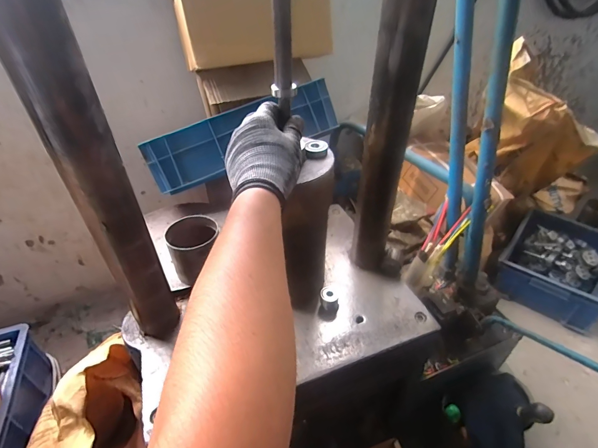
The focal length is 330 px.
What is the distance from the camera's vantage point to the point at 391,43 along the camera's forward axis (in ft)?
1.350

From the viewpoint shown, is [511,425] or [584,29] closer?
[511,425]

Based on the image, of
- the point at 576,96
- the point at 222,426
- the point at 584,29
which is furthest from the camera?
the point at 576,96

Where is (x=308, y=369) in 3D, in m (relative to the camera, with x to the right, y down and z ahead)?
(0.014, 0.214, 0.488)

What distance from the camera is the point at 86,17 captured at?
729 mm

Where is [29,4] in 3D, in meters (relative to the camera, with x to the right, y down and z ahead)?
(-0.221, -0.180, 0.272)

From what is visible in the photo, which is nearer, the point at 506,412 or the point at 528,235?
the point at 506,412

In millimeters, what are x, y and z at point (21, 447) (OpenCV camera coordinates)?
(-517, 417, 617)

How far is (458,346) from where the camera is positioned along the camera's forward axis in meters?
0.739

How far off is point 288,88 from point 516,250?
1138 millimetres

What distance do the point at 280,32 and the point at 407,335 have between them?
1.541ft

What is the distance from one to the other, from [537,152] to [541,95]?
0.695 ft

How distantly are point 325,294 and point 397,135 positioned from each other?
0.280 m

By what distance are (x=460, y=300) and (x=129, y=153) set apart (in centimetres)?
92.1

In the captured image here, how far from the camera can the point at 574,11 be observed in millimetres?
1182

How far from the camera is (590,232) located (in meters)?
1.203

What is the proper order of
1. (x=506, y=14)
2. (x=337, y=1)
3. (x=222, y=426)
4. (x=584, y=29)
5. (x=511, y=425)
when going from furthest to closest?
(x=584, y=29), (x=337, y=1), (x=511, y=425), (x=506, y=14), (x=222, y=426)

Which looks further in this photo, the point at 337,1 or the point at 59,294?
the point at 59,294

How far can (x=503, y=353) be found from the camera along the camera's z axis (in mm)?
749

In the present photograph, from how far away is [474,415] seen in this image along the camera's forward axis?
2.169 ft

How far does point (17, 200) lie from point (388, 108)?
97.3 cm

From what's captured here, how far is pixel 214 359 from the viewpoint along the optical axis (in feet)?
0.608

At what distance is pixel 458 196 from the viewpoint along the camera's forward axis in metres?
0.630
